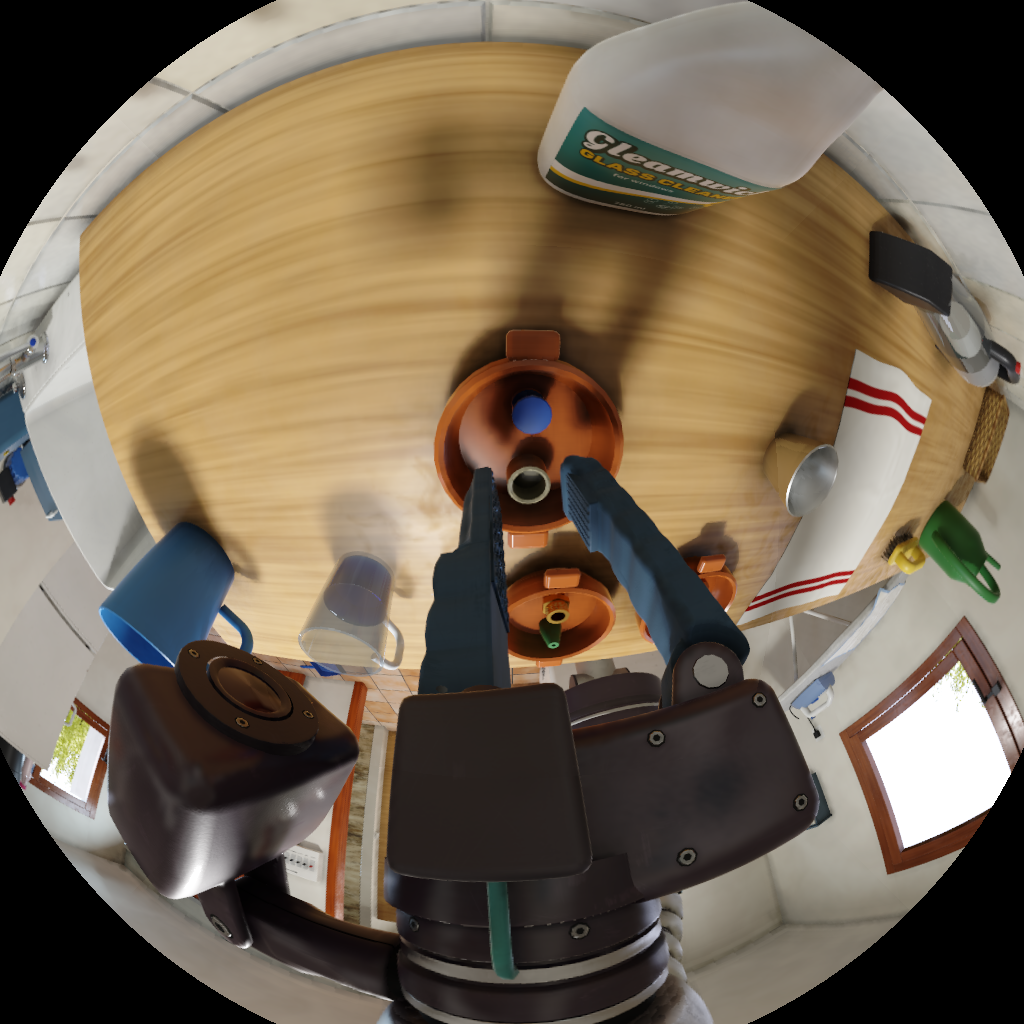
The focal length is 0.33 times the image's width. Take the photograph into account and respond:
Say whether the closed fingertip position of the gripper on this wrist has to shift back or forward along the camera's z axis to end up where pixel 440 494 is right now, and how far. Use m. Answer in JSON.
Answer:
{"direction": "forward", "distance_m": 0.053}

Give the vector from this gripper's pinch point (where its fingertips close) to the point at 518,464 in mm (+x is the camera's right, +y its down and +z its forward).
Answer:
(13, -19, 22)

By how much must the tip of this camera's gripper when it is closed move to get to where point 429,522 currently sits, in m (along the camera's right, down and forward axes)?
(-0.058, 0.021, 0.067)

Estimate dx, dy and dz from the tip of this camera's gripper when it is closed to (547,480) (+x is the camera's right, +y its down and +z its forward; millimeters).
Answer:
(32, -9, 21)

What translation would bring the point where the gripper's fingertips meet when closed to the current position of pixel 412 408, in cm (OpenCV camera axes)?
(-5.9, -5.8, 1.3)

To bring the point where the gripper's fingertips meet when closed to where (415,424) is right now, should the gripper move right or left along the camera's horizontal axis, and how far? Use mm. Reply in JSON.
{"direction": "left", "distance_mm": 58}

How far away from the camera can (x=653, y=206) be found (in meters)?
0.125

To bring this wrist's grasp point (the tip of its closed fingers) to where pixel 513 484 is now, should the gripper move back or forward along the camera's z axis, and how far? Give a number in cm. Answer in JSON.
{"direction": "forward", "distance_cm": 3.7}

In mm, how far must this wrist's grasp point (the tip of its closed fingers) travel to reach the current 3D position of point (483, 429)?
48

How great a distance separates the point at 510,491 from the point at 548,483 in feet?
0.085

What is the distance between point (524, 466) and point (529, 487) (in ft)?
0.097

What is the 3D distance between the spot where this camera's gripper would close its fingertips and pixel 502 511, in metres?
0.046

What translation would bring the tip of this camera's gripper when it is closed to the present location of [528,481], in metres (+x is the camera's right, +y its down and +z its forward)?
(0.020, -0.010, 0.040)

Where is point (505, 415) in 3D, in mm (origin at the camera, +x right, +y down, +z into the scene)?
(-4, -64, 218)

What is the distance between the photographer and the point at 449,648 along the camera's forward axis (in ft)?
0.315

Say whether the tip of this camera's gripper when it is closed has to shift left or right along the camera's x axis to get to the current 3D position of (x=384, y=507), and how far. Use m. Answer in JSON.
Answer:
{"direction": "left", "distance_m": 0.093}

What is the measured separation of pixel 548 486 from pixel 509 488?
0.086 feet

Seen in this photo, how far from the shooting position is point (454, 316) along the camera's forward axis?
184mm

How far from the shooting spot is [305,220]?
13.1 centimetres

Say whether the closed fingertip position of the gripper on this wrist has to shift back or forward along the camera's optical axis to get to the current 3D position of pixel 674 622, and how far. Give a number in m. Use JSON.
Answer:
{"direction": "back", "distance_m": 0.104}
